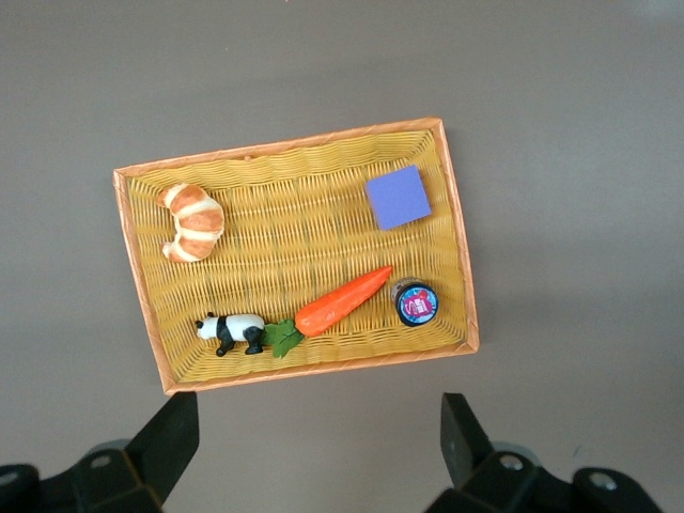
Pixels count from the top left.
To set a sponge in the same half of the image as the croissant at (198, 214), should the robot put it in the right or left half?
left
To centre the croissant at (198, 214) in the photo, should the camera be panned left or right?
left
